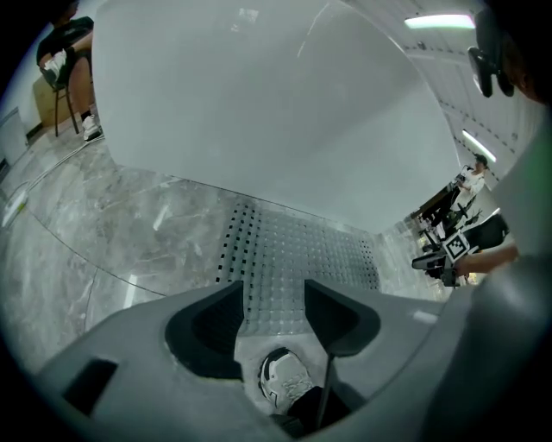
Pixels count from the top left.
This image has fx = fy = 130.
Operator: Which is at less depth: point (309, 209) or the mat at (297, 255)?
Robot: mat at (297, 255)
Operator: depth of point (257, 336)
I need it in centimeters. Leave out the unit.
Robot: 23.2
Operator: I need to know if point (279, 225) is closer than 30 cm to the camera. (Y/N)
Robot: N
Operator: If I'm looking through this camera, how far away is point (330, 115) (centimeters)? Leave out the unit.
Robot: 23.4
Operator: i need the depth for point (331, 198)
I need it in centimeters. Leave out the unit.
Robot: 45.5
